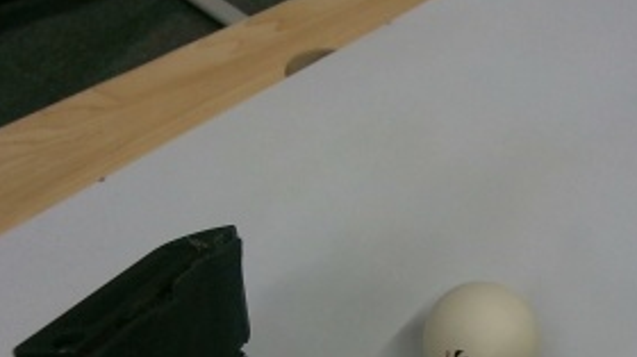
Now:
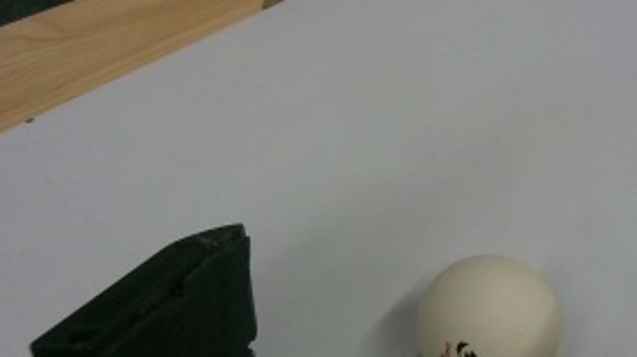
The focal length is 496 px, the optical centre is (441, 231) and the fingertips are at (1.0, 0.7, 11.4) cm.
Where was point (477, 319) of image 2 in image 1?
[470, 331]
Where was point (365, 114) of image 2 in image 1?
[376, 164]
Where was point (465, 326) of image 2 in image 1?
[460, 337]
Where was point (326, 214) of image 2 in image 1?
[342, 250]
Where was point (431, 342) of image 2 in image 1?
[434, 353]
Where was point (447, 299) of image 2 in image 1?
[445, 316]
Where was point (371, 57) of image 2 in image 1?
[382, 114]
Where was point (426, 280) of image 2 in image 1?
[430, 303]
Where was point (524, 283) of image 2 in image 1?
[510, 302]
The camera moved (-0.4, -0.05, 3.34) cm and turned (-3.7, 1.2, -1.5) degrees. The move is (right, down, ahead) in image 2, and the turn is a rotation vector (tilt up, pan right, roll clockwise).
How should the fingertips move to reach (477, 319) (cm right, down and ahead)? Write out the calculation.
Match in image 1: (470, 331)
Lens distortion: small
With the camera's turn undone = (470, 331) rotated by (3.7, -1.2, 1.5) degrees = (457, 299)
Shift in x = 457 - 477 = -20 px
Pixels from centre = 457 - 441 = 16 px
Depth = (focal length × move right - pixels from centre × move ahead) / shift = (496 × (-0.4) - 16 × 3.34) / (-20) = (-198.4 - 53.44) / (-20) = -251.84 / (-20) = 12.6 cm
Right of the camera = (x - centre x) × depth / focal length = (477 - 441) × 12.6 / 496 = 0.9 cm
Down from the camera = (y - centre y) × depth / focal length = (319 - 231) × 12.6 / 496 = 2.2 cm
From the fingertips = (right, down, depth) - fingertips = (0.9, 2.2, 12.6) - (1.0, 0.7, 11.4) = (-0.1, 1.5, 1.2) cm
Would closing now pinch that exact spot? no
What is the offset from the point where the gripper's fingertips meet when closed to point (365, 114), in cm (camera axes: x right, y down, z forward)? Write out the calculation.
Match in image 1: (376, 164)
Lens distortion: small
With the camera's turn undone = (376, 164) rotated by (3.7, -1.2, 1.5) degrees = (367, 129)
Shift in y = 129 - 114 = 15 px
Pixels from centre = 129 - 231 = -102 px
Depth = (focal length × move down - pixels from centre × move ahead) / shift = (496 × (-0.05) - (-102) × 3.34) / 15 = (-24.8 - (-340.68)) / 15 = 315.88 / 15 = 21.1 cm
Right of the camera = (x - centre x) × depth / focal length = (365 - 441) × 21.1 / 496 = -3.2 cm
Down from the camera = (y - centre y) × depth / focal length = (114 - 231) × 21.1 / 496 = -5.0 cm
From the fingertips = (right, down, depth) - fingertips = (-3.2, -5.0, 21.1) - (1.0, 0.7, 11.4) = (-4.2, -5.7, 9.7) cm
Would closing now pinch that exact spot? no
